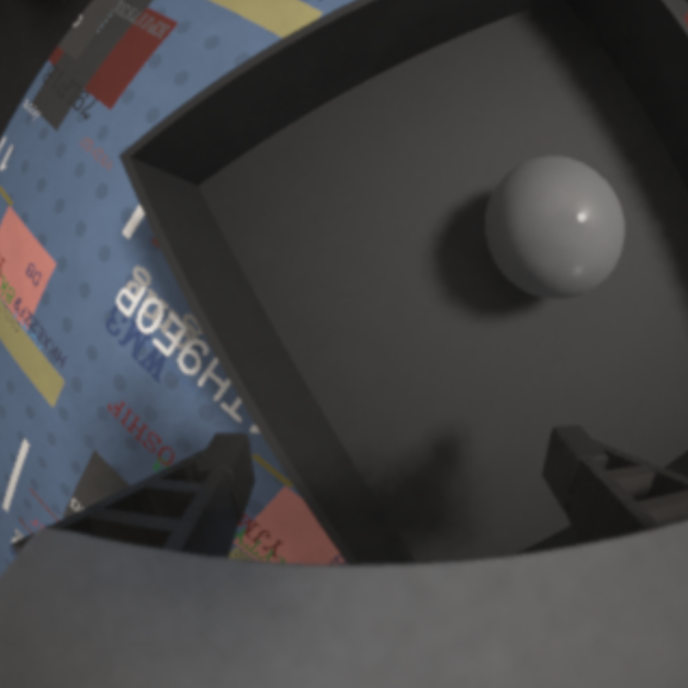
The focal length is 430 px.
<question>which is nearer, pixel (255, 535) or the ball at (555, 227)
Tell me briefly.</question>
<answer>The ball at (555, 227) is in front.</answer>
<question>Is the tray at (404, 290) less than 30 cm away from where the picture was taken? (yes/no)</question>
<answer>Yes.</answer>
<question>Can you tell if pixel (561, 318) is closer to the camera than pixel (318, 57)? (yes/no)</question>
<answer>No.</answer>
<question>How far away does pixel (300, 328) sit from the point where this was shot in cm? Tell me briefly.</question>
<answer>The depth is 15.2 cm.</answer>
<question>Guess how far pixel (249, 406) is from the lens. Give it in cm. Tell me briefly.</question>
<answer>I'd estimate 11.0 cm.</answer>
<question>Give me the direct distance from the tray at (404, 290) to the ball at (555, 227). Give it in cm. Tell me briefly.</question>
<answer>Looks like 5.9 cm.</answer>
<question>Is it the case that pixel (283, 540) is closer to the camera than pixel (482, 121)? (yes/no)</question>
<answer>No.</answer>
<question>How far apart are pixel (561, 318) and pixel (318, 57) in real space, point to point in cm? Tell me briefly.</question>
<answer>I get 11.7 cm.</answer>
